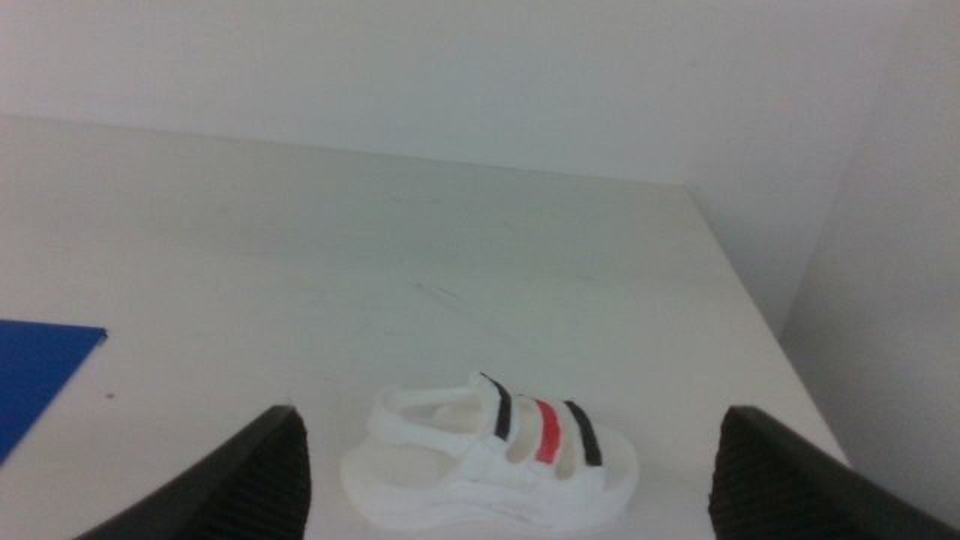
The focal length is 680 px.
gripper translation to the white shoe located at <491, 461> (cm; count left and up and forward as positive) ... [0.2, -11.9, 16.0]
